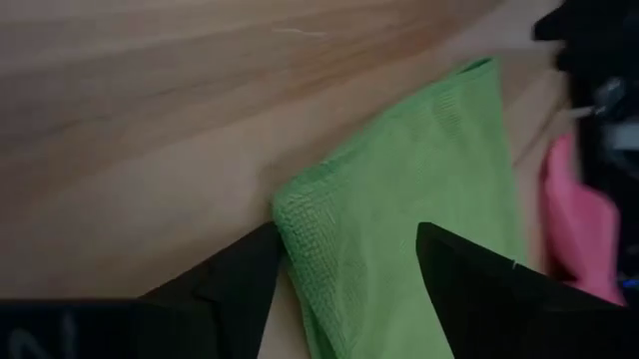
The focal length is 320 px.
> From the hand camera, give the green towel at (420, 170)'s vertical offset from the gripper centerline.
up by 0.8 centimetres
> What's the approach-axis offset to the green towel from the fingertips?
about 5.3 centimetres
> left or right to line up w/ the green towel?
right
